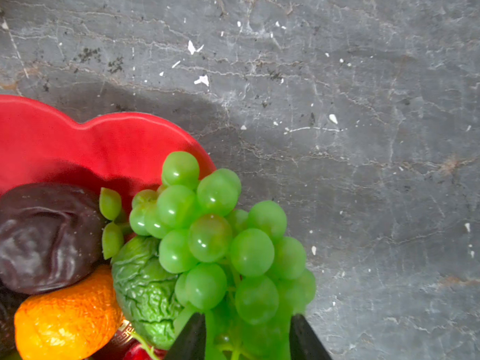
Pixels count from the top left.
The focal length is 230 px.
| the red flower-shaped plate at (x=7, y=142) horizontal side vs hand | left |
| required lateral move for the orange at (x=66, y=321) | left |
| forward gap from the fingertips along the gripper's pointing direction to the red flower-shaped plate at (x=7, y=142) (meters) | 0.070 |
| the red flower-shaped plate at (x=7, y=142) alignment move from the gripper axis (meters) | 0.137 left; 0.052 up |
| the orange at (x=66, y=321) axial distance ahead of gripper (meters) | 0.018 |
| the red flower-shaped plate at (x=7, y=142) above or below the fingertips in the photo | above |
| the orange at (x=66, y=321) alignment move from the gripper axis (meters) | 0.094 left; 0.023 down |
